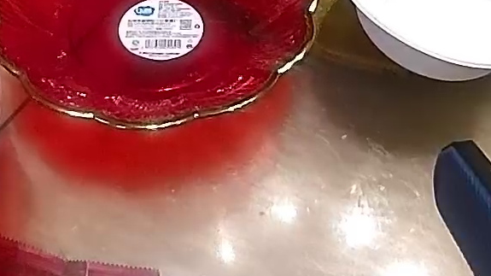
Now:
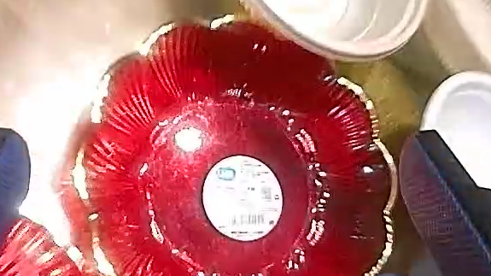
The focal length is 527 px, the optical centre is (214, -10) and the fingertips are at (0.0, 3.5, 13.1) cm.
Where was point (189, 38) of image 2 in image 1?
out of view
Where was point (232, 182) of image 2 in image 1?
[151, 16]
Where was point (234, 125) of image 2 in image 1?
out of view
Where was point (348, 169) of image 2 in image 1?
out of view
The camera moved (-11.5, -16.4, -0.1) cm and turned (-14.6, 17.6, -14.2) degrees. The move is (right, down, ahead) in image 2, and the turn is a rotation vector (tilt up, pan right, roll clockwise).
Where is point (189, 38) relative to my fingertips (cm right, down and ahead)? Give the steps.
In image 1: out of view, so can't triangulate
Estimated depth ≈ 24.8 cm
Right of the camera = (x - centre x) × depth / focal length = (189 - 214) × 24.8 / 527 = -1.2 cm
Down from the camera = (y - centre y) × depth / focal length = (38 - (-10)) × 24.8 / 527 = 2.3 cm
Offset = (right, down, depth) - fingertips = (-1.2, 2.3, 24.8) - (0.0, 3.5, 13.1) = (-1.2, -1.2, 11.7) cm
Between the fingers? no
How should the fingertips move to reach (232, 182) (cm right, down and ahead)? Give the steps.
In image 1: (151, 16)
Lens distortion: small
Without the rotation = (151, 16) rotated by (14.6, -17.6, 14.2) degrees = (-16, -164)
Shift in y = -164 - 182 = -346 px
Pixels from centre = -164 - (-10) = -154 px
Depth = (focal length × move down - pixels from centre × move ahead) / shift = (527 × (-16.4) - (-154) × (-0.1)) / (-346) = (-8642.8 - 15.4) / (-346) = -8658.2 / (-346) = 25.0 cm
Right of the camera ≈ 0.9 cm
Down from the camera ≈ 9.5 cm
Offset = (right, down, depth) - fingertips = (0.9, 9.5, 25.0) - (0.0, 3.5, 13.1) = (0.9, 6.0, 11.9) cm
Between the fingers? no
